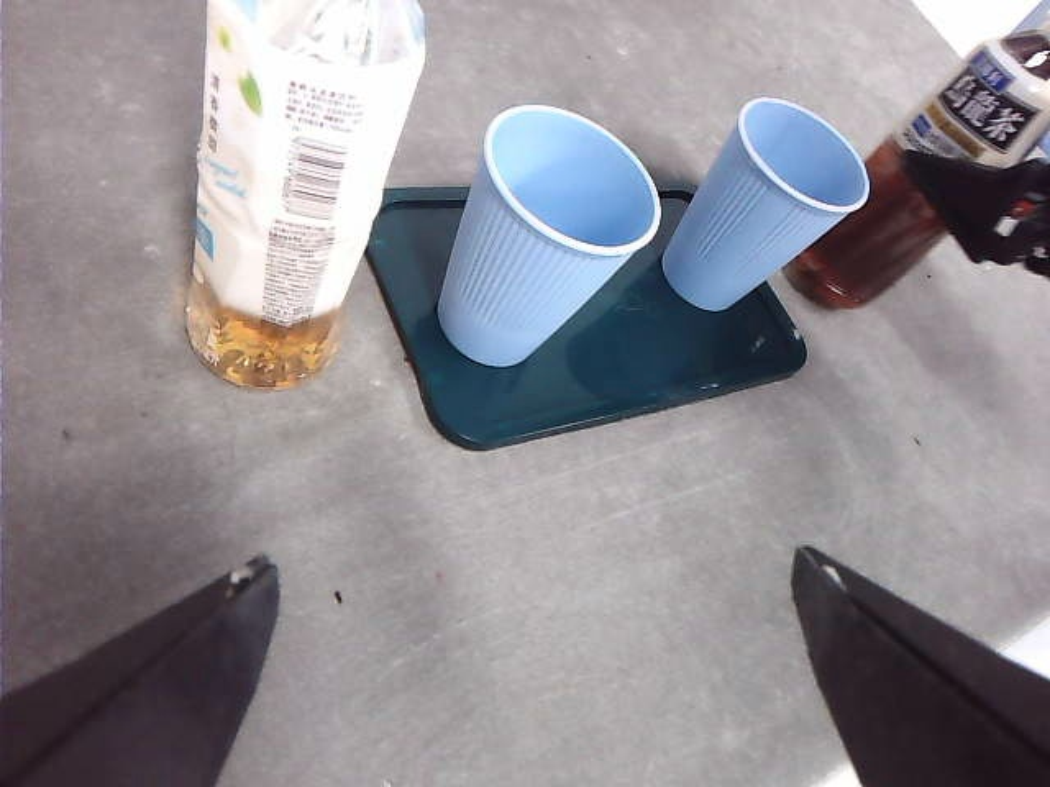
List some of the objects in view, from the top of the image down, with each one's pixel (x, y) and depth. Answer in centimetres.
clear bottle with white label: [305, 102]; 21.1 cm
clear bottle with white label: [993, 110]; 38.8 cm
blue plastic cup: [785, 176]; 45.4 cm
blue plastic cup: [556, 204]; 37.0 cm
dark green tray: [635, 348]; 43.7 cm

